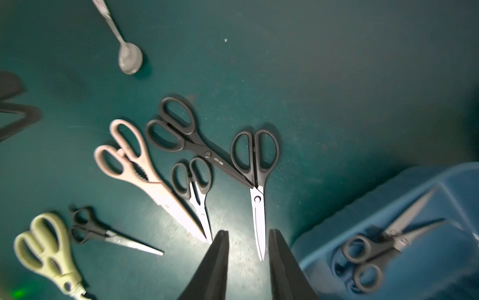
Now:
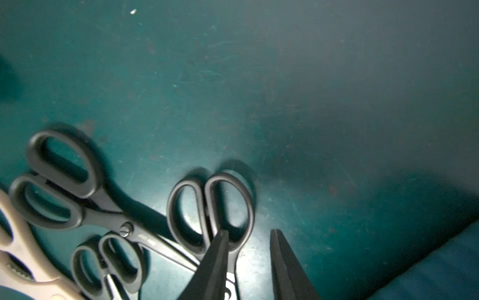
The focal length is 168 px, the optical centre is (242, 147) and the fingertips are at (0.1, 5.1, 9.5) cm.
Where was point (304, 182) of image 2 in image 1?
[308, 140]
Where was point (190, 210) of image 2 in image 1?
[243, 148]
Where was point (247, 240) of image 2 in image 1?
[273, 168]
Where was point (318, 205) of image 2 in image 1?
[315, 155]
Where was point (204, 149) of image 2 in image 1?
[254, 116]
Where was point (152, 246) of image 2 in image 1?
[221, 165]
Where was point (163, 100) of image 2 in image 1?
[235, 88]
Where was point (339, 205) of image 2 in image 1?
[327, 156]
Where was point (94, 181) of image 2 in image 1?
[194, 126]
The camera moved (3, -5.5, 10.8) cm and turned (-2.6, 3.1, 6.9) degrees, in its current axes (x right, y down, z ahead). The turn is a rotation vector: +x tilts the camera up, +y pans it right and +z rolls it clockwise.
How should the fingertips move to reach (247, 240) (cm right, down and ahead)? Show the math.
In image 1: (273, 168)
Lens distortion: small
Corrected for the turn = (273, 168) rotated by (2.6, -3.1, -6.9) degrees = (265, 157)
Shift in y = 157 − 240 = -83 px
Pixels from centre = 157 − 147 = 10 px
Depth = (focal length × move down − pixels from centre × move ahead) / shift = (168 × (-5.5) − 10 × 10.8) / (-83) = (-924 − 108) / (-83) = -1032 / (-83) = 12.4 cm
Right of the camera ≈ 0.4 cm
Down from the camera ≈ 6.4 cm
From the fingertips = (right, down, depth) − fingertips = (0.4, 6.4, 12.4) − (0.1, 5.1, 9.5) = (0.3, 1.3, 2.9) cm
Would closing now pinch that exact spot? no
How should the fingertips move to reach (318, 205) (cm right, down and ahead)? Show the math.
In image 1: (315, 155)
Lens distortion: small
Corrected for the turn = (315, 155) rotated by (2.6, -3.1, -6.9) degrees = (304, 139)
Shift in y = 139 − 205 = -66 px
Pixels from centre = 139 − 147 = -8 px
Depth = (focal length × move down − pixels from centre × move ahead) / shift = (168 × (-5.5) − (-8) × 10.8) / (-66) = (-924 − (-86.4)) / (-66) = -837.6 / (-66) = 12.7 cm
Right of the camera ≈ 5.8 cm
Down from the camera ≈ 4.1 cm
From the fingertips = (right, down, depth) − fingertips = (5.8, 4.1, 12.7) − (0.1, 5.1, 9.5) = (5.7, -1.0, 3.2) cm
Would closing now pinch that exact spot? no
